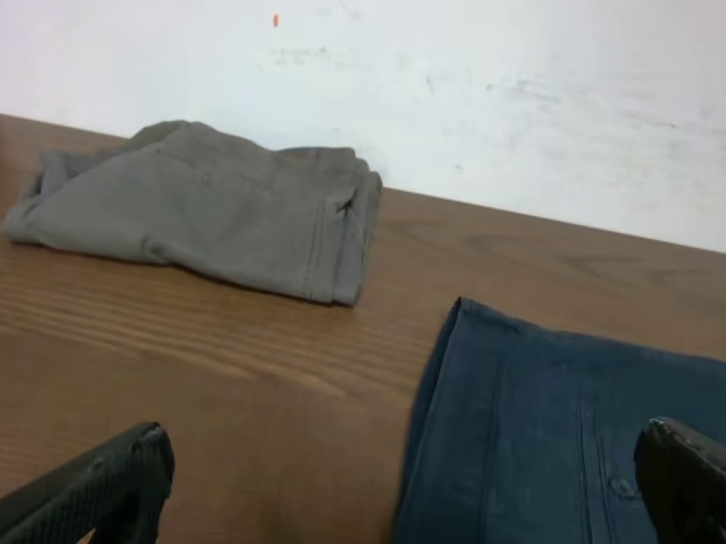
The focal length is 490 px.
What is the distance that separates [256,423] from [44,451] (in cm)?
10.5

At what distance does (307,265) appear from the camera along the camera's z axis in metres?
0.40

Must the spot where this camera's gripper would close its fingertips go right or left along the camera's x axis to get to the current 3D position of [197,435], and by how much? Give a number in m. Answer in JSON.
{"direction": "left", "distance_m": 0.099}

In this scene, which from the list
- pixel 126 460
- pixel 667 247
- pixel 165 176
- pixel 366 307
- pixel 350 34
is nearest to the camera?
pixel 126 460

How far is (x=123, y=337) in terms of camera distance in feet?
1.11

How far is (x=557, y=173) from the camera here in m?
0.55

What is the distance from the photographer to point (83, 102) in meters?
0.60

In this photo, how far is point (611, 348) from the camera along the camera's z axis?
381 mm

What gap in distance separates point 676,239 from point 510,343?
13.58 inches

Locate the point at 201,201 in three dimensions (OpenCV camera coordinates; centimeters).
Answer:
(-14.0, -6.2, 44.3)

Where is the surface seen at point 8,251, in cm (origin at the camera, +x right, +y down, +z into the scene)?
(-27.6, -1.6, 40.6)

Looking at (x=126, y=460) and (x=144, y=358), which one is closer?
(x=126, y=460)

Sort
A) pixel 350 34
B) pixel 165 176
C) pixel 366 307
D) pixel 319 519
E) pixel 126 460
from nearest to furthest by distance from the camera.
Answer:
pixel 126 460 → pixel 319 519 → pixel 366 307 → pixel 165 176 → pixel 350 34

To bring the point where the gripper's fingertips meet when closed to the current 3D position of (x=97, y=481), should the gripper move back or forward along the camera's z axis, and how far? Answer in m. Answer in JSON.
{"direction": "back", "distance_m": 0.018}

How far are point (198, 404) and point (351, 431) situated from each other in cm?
9.2

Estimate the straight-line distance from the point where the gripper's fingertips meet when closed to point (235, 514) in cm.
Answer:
18.7

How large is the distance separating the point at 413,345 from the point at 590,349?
0.14m

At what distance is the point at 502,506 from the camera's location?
0.847ft

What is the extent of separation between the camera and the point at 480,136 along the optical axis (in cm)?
54.3

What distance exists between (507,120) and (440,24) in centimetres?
12.1

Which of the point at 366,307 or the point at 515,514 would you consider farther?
the point at 366,307

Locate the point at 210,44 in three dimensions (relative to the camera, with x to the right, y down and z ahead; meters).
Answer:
(-0.161, -0.243, 0.537)

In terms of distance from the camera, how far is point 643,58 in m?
0.47

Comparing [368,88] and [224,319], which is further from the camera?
[368,88]

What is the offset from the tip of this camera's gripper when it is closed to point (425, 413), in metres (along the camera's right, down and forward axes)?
(0.033, 0.056, 0.215)

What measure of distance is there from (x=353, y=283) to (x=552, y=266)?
0.22m

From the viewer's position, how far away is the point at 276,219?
1.452ft
